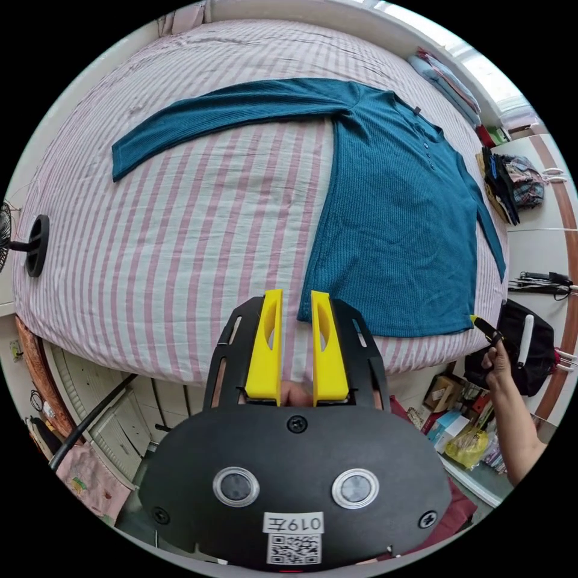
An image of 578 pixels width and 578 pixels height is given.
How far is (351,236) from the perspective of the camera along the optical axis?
28.4 centimetres

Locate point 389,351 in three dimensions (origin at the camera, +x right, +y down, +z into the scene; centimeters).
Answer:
(21.1, 12.7, 31.7)

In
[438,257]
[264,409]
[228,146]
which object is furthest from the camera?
[438,257]

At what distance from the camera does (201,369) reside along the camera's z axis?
0.830ft

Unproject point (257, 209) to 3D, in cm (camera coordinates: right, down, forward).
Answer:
(-5.6, -13.9, 26.0)

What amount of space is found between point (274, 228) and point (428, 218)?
38.0 cm

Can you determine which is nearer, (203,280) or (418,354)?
(203,280)

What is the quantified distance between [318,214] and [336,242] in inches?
2.32

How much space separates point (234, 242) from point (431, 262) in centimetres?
44.1

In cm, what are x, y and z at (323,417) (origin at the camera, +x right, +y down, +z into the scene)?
(1.1, 4.3, 4.9)

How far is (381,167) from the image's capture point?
0.919 ft

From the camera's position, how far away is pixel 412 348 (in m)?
0.33

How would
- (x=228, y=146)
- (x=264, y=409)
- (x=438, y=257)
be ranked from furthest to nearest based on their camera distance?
1. (x=438, y=257)
2. (x=228, y=146)
3. (x=264, y=409)

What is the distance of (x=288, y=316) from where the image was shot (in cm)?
27.6

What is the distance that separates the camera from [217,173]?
0.23 meters

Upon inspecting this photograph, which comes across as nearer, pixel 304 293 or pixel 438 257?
pixel 304 293

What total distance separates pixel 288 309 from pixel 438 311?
38.6cm

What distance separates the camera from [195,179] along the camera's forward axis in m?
0.23

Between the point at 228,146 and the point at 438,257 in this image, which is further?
the point at 438,257

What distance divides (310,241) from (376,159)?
256 mm

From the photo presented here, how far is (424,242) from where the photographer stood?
0.32m

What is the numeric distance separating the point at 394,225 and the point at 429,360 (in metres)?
0.37

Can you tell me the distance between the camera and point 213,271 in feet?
0.82
